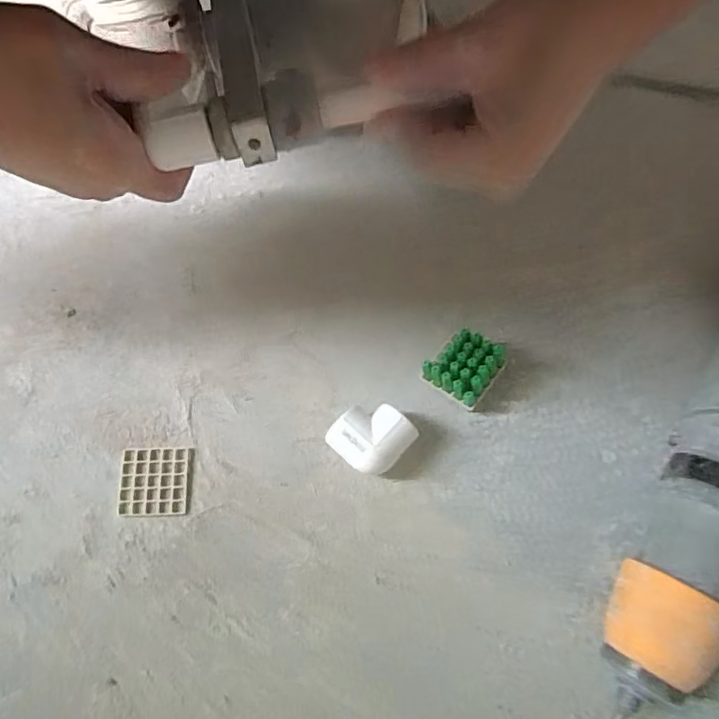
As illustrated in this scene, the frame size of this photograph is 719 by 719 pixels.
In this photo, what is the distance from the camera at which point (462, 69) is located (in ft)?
0.829

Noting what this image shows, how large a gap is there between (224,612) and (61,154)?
259 millimetres

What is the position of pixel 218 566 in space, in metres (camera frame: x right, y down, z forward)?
(-0.084, 0.123, 0.327)

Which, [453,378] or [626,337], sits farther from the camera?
[626,337]

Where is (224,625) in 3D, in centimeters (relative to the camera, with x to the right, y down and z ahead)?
(-7.8, 15.4, 31.8)

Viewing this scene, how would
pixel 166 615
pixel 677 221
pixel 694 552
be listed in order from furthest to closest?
1. pixel 677 221
2. pixel 166 615
3. pixel 694 552

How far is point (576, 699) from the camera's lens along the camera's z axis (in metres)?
0.308

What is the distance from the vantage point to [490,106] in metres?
0.251

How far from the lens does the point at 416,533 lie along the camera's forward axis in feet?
1.096

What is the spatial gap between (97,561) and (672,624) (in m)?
0.317

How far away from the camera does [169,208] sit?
397 millimetres

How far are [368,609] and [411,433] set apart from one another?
10.4 cm

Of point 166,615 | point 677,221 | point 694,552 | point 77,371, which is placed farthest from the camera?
point 677,221

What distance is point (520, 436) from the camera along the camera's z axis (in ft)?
1.160

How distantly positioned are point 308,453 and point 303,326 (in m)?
0.087

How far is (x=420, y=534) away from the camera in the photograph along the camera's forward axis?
1.096ft

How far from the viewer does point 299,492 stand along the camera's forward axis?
341mm

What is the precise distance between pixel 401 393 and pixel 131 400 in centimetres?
17.5

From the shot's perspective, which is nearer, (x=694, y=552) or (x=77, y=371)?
(x=694, y=552)

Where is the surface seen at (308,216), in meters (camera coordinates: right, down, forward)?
(-0.037, -0.104, 0.398)

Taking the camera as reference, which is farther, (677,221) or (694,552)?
(677,221)

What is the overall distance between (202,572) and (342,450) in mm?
109

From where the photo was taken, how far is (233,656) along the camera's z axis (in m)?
0.313
